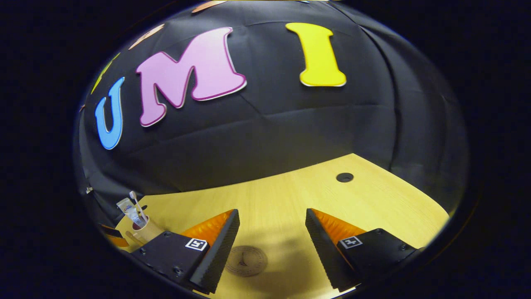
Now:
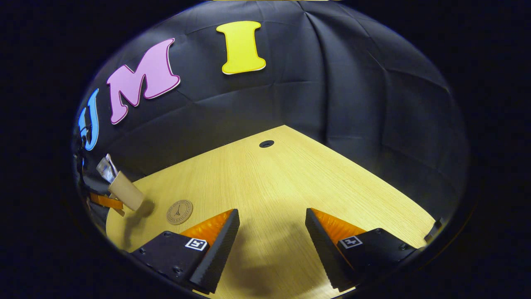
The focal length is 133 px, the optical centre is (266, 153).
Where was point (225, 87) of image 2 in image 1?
[302, 101]
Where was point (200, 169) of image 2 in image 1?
[264, 203]
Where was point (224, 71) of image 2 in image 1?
[302, 81]
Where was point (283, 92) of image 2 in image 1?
[360, 116]
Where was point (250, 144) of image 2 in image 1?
[326, 176]
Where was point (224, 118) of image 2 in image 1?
[297, 141]
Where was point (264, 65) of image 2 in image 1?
[344, 82]
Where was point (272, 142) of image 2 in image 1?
[351, 175]
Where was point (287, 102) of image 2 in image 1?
[361, 128]
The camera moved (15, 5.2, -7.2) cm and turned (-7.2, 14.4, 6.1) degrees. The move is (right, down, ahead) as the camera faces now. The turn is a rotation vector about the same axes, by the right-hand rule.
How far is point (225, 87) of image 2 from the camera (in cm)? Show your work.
Same point in image 1: (302, 101)
Lens distortion: too large to triangulate
Estimated depth ≈ 41.7 cm
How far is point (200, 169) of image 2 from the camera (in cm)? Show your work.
Same point in image 1: (264, 203)
Lens distortion: too large to triangulate
Estimated depth ≈ 41.3 cm
